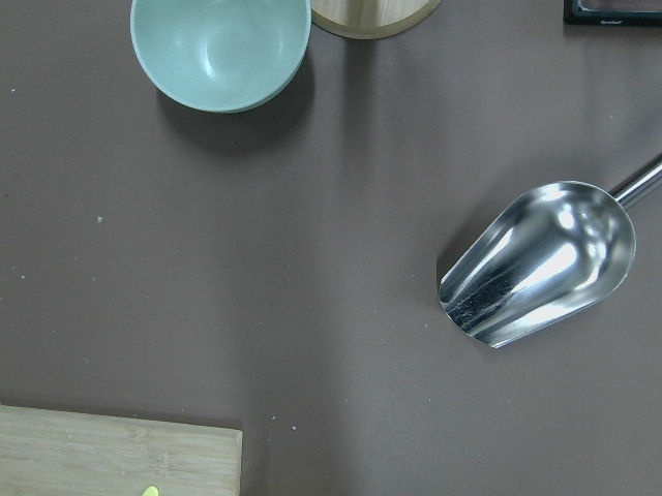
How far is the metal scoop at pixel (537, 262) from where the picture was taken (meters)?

~0.360m

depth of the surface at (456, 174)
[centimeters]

~38.9cm

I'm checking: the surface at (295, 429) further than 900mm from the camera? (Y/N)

N

